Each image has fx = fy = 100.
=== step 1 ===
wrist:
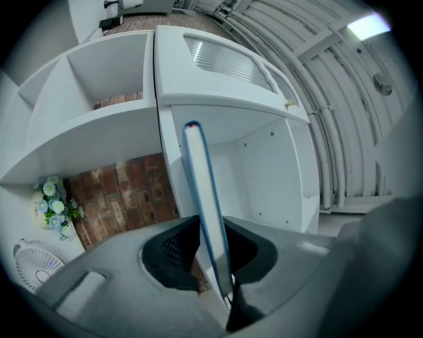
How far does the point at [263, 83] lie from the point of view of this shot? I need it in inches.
8.0
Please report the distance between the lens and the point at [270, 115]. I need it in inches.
8.3
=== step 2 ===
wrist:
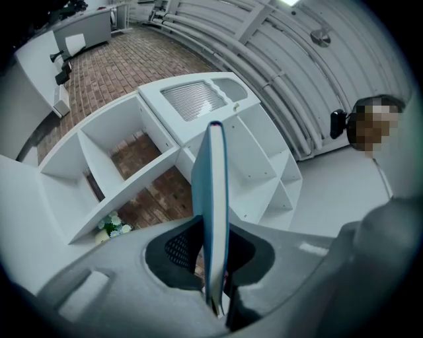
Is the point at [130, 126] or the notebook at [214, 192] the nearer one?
notebook at [214, 192]
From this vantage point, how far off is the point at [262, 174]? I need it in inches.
21.3
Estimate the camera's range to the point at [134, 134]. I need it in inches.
20.0
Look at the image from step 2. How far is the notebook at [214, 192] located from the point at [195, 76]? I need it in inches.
21.9
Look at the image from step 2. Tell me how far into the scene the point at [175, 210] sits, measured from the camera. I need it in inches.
20.6
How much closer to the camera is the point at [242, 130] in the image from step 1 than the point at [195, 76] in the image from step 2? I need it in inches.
3.3
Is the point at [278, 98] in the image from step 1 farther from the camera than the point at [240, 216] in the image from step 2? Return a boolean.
False
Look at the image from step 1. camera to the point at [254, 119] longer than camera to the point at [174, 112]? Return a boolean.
True
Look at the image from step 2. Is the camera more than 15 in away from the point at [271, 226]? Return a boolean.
True
